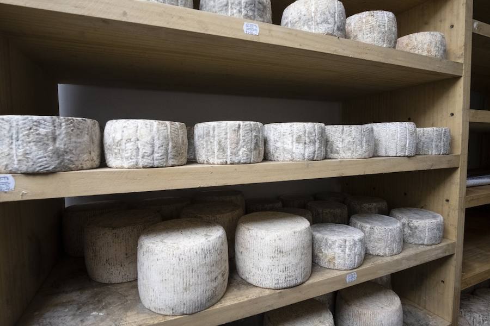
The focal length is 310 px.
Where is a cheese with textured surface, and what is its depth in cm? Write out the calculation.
Position in the image: (182, 266)
Edges: (155, 312), (207, 221)
Span in pixels = sqrt((207 - 155)^2 + (312 - 221)^2) = 105 px
Physical span ≈ 23.0 cm
Distance = focal length * physical span / span in pixels = 310 * 23.0 / 105 = 67.9 cm
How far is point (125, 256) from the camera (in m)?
0.798
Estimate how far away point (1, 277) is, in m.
0.617
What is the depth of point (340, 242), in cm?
87.1
